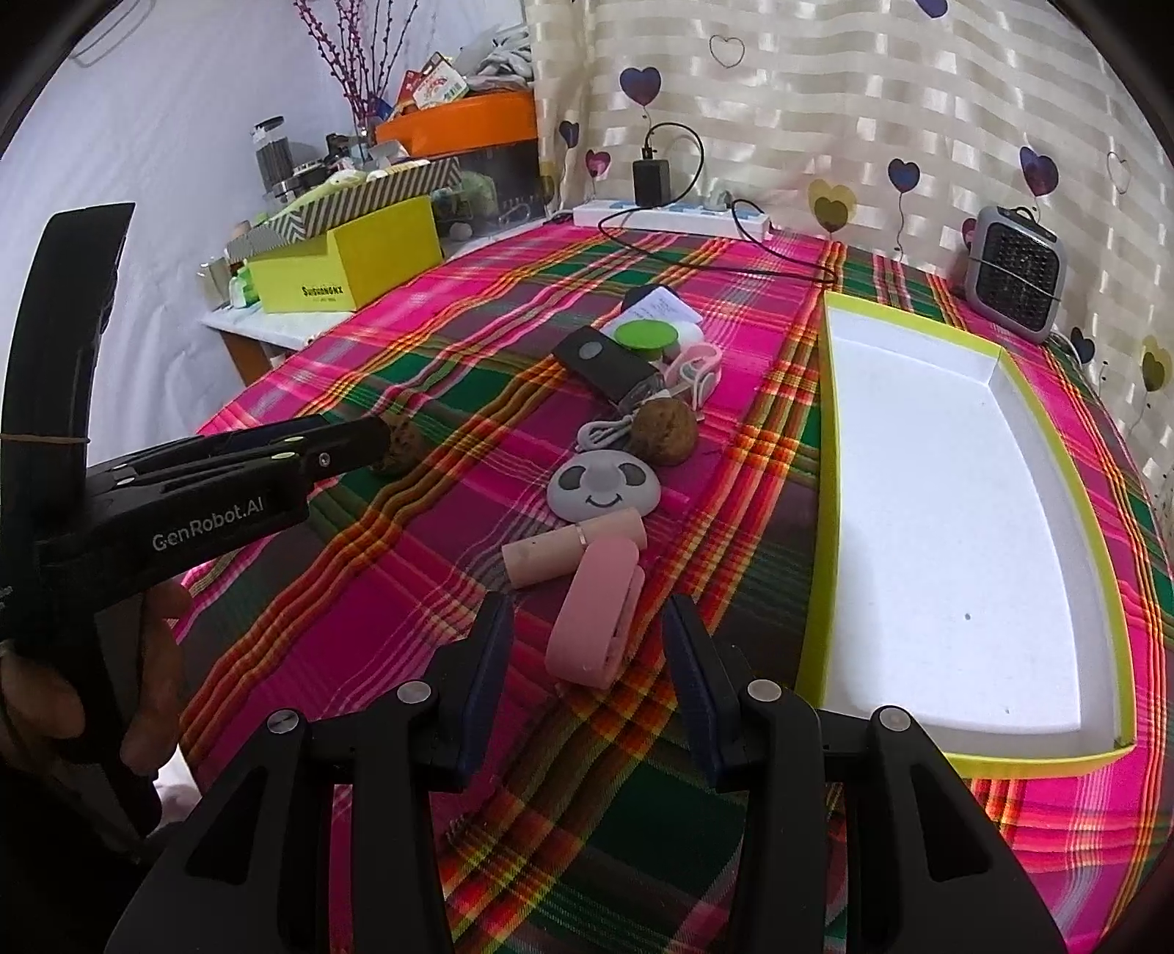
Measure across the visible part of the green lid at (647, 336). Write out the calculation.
Actual size ≈ 3.3 cm
Opposite edges: (614, 336), (677, 336)
Apparent size = 677 - 614 = 63 px
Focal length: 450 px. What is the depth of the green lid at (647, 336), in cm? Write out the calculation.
Depth = focal length * actual size / apparent size = 450 * 3.3 / 63 = 23.6 cm
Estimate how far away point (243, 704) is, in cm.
12.7
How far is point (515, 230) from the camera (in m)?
0.563
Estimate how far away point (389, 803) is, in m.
0.050
